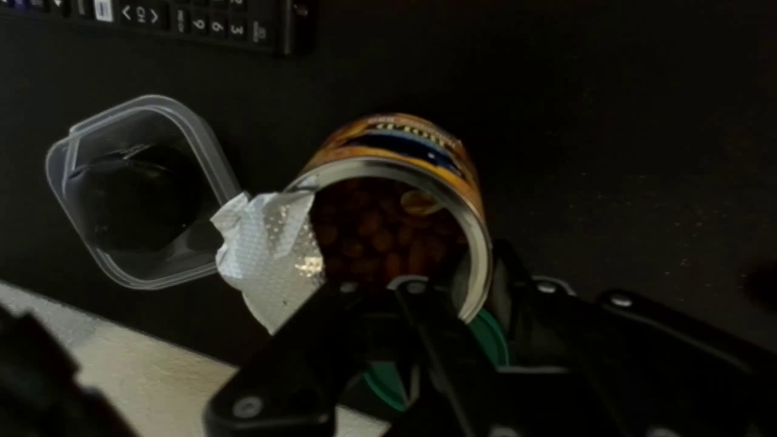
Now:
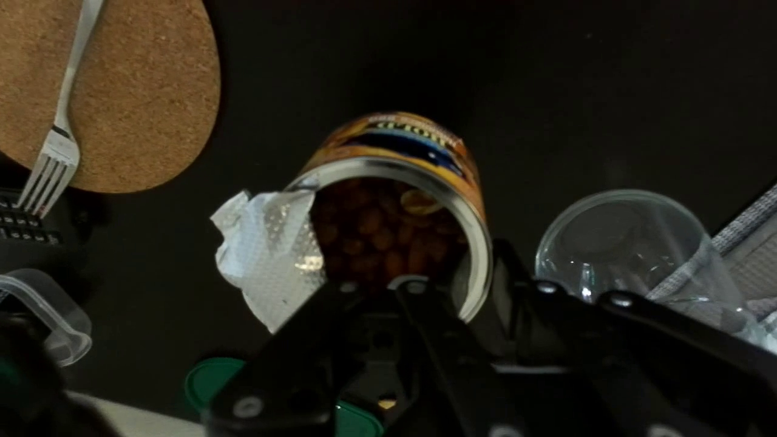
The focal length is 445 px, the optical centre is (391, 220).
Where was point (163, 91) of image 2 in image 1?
out of view
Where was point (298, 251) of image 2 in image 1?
moved
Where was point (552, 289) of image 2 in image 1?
on the gripper
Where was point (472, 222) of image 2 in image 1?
moved
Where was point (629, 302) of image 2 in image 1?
on the gripper
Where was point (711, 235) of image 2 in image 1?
out of view
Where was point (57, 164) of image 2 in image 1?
out of view
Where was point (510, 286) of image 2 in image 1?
on the gripper
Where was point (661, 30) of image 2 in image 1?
out of view
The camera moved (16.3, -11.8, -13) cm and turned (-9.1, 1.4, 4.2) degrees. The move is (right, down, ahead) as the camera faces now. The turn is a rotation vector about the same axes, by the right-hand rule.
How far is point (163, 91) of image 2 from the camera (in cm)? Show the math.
In image 1: out of view, so can't triangulate
Depth ≈ 26.0 cm
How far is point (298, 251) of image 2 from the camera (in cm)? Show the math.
In image 1: it moved, so can't triangulate
Depth ≈ 14.1 cm
